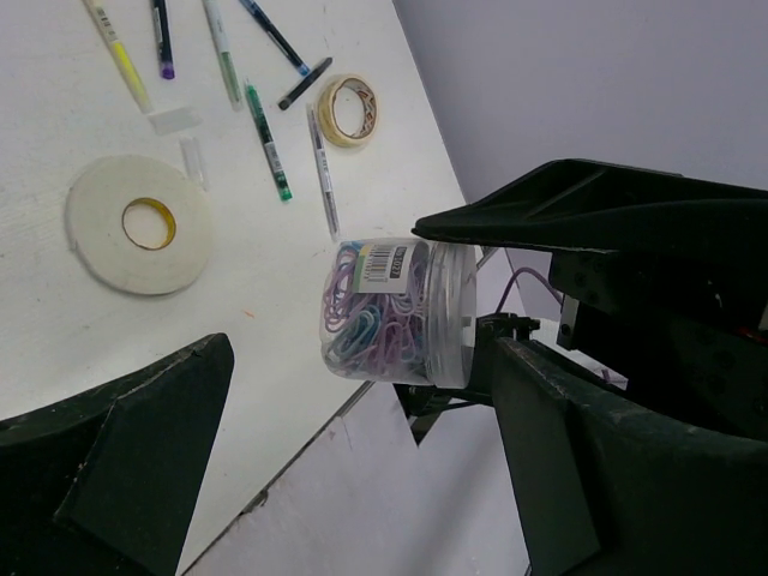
<question>What's the spacing between the jaw tips and the yellow pen at pixel <114, 41>?
(1) 58 cm
(2) 36 cm
(3) 23 cm
(4) 14 cm</question>
<answer>2</answer>
<question>Is the green pen at pixel <270, 143> still farther away than 66 cm along the line the tool tip is pointing?
(1) No
(2) Yes</question>
<answer>1</answer>
<question>how far is the green pen at pixel <270, 143> off the gripper centerline, left or right?
(1) 10 cm left
(2) 10 cm right</question>
<answer>1</answer>
